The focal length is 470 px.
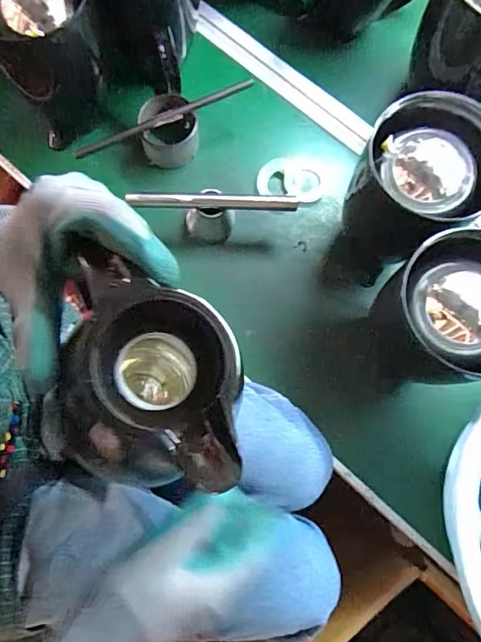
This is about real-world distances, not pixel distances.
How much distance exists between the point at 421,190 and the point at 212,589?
1.296 feet

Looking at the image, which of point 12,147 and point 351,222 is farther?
point 12,147

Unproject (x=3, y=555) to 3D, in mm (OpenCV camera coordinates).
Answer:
(-231, 228, 437)

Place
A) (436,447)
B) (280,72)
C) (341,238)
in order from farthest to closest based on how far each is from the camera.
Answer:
1. (280,72)
2. (341,238)
3. (436,447)

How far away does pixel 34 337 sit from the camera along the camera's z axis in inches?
9.67

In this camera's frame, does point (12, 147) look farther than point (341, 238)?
Yes

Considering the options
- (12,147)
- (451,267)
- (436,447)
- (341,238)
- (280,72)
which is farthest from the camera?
(12,147)

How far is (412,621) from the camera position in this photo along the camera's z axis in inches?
28.30

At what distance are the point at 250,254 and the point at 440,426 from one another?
1.002 feet

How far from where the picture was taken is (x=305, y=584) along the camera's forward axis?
41.0cm

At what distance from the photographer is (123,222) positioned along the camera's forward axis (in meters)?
0.233

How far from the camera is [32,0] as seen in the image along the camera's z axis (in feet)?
1.609

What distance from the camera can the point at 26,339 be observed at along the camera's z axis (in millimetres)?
245

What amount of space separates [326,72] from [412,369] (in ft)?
1.458

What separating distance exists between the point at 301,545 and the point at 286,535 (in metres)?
0.016

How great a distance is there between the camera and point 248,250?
61.6cm

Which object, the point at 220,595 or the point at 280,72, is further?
the point at 280,72

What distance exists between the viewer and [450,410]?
0.543m

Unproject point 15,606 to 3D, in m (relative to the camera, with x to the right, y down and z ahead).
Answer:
(-0.214, 0.270, 0.426)

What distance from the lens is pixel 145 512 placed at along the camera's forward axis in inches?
18.19

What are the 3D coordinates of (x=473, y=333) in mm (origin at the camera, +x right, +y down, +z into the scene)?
(207, 11, 435)

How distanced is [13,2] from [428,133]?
1.503 feet

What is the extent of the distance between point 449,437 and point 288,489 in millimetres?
208
